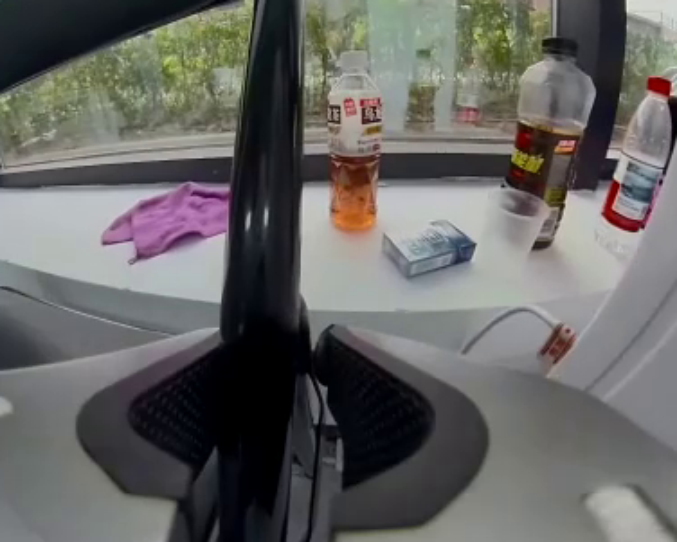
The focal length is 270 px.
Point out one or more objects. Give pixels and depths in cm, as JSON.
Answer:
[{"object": "ledge", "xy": [474, 283], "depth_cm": 26.7}]

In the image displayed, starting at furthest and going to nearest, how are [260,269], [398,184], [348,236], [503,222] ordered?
[398,184] → [348,236] → [503,222] → [260,269]

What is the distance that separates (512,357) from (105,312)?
18.03 inches

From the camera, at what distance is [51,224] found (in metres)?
0.323

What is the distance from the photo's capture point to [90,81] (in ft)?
1.181

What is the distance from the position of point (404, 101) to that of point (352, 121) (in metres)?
0.280

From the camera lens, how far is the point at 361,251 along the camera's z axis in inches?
12.08

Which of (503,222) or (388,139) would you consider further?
(388,139)

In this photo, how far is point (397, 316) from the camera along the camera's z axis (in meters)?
0.246

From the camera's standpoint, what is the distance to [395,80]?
0.418 m

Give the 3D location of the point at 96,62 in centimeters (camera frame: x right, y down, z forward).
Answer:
(-52.9, -43.5, 33.3)

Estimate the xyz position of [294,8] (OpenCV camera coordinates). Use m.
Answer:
(-0.012, -0.093, 0.067)

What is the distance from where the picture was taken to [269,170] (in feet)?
0.249

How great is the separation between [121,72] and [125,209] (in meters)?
0.331

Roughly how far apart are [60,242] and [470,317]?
0.542m

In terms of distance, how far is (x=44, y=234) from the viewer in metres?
0.299

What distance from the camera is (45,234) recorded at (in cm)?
29.9

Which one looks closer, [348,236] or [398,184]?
[348,236]
